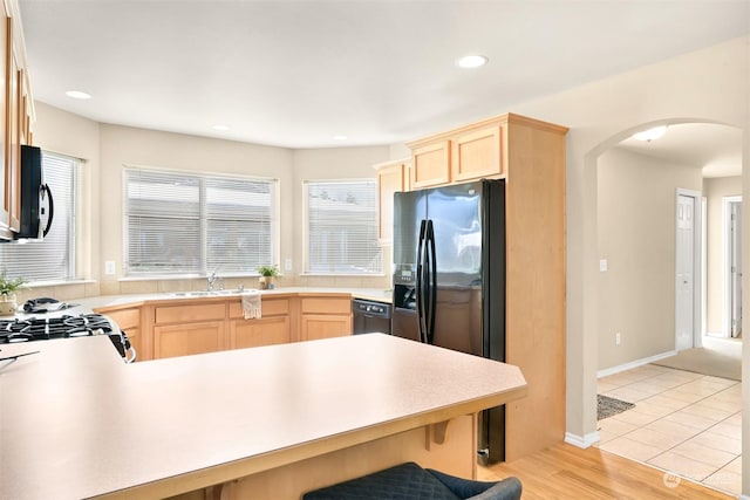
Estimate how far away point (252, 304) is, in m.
4.293
